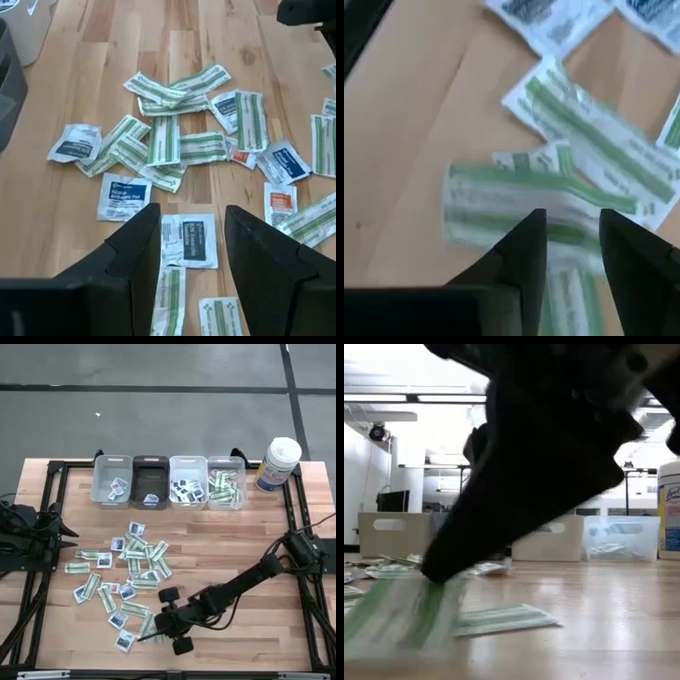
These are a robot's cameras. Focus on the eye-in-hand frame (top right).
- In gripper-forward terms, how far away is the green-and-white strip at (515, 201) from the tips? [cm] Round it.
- Around 2 centimetres
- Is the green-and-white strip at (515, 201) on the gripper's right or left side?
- Left
